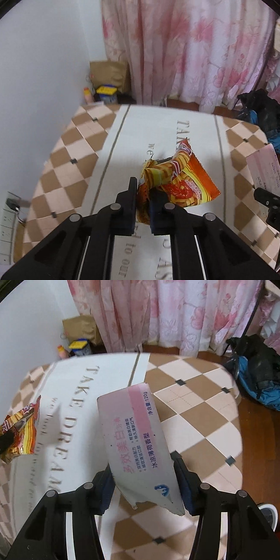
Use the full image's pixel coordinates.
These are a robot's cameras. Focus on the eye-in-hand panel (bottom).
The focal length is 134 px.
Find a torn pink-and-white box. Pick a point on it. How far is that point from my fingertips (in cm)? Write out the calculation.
Where the fingertips would meet: at (147, 463), depth ≈ 12.9 cm
Torn pink-and-white box: at (138, 439), depth ≈ 9.9 cm
Forward = object depth − fingertip depth = 9.9 − 12.9 = -3.0 cm
Right of the fingertips ≈ -0.7 cm
Down from the fingertips ≈ -2.7 cm
Total distance = √(forward² + right² + down²) = √((-3.0)² + (-0.7)² + (-2.7)²) = 4.1 cm
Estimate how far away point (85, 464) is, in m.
0.166
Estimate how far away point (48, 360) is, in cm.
63.3
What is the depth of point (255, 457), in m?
0.538
